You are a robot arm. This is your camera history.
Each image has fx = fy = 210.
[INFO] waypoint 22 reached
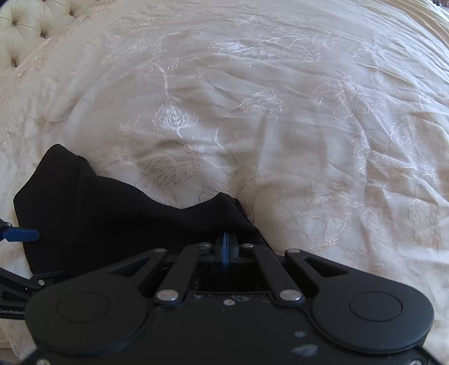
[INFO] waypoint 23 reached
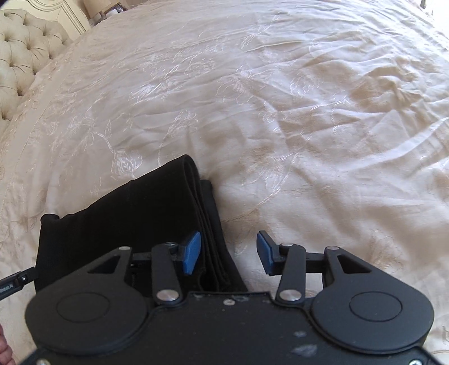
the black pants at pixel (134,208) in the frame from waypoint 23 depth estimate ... 0.164 m
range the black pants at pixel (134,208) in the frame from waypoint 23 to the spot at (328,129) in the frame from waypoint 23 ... 0.210 m
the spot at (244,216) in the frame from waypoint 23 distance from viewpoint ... 0.187 m
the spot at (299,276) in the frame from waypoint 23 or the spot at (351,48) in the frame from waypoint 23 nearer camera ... the spot at (299,276) in the frame from waypoint 23
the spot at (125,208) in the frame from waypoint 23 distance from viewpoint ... 0.166 m
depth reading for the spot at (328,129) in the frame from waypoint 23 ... 0.206 m
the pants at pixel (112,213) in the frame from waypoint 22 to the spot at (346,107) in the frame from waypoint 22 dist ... 0.237 m
